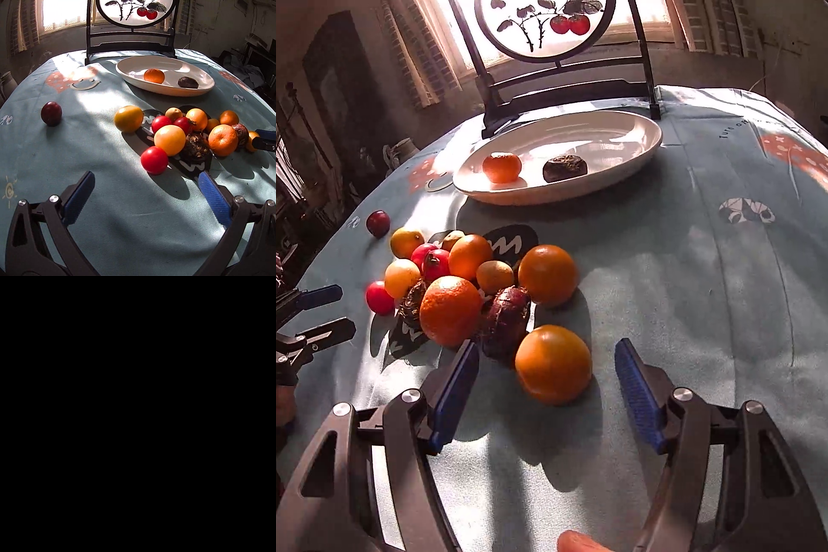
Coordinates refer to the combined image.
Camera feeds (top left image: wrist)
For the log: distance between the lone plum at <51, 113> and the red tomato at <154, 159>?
0.174 m.

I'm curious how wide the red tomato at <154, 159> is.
0.032 m.

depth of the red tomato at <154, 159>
0.137 m.

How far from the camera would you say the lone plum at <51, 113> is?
0.167 m.

